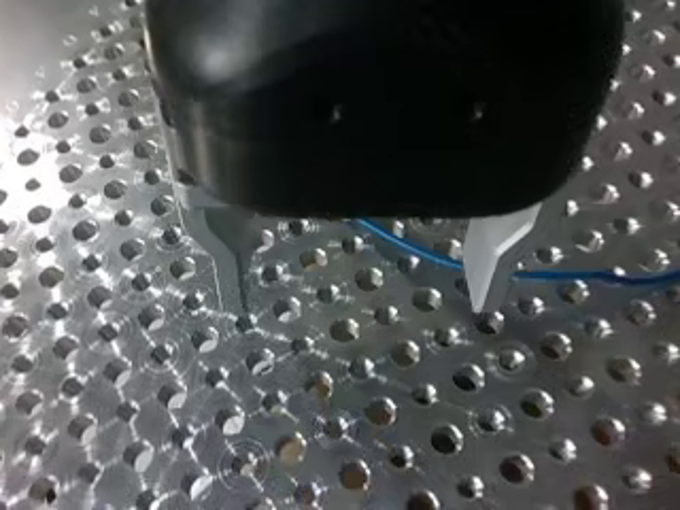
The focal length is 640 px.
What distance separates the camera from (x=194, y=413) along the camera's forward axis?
0.628 ft

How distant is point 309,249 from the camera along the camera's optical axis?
0.22 m

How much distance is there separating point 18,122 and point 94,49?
0.04 meters

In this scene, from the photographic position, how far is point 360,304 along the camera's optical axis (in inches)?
8.13

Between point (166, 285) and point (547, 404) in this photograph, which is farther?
point (166, 285)

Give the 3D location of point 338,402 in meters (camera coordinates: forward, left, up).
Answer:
(0.191, 0.000, -0.044)

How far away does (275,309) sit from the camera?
20.7 cm

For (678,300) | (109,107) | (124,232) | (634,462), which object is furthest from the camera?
(109,107)

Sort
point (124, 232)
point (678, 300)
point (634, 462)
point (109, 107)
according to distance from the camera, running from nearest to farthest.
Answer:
point (634, 462)
point (678, 300)
point (124, 232)
point (109, 107)

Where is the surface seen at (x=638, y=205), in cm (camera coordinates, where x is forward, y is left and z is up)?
(22.0, -9.9, 1.6)

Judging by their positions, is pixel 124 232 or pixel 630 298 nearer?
pixel 630 298

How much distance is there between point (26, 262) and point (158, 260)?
4.7 cm

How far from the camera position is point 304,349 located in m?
0.20

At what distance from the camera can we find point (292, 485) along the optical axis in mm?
180

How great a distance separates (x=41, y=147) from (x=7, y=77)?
0.04 m

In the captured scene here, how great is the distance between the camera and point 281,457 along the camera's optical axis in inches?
7.24

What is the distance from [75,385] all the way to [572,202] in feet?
0.57

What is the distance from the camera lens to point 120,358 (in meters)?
0.20

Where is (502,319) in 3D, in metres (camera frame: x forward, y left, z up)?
(0.202, -0.050, -0.020)

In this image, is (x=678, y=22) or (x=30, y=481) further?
(x=678, y=22)

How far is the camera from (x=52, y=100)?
0.848 feet

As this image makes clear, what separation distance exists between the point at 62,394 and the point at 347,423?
0.09m

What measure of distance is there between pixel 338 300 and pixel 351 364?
0.072ft
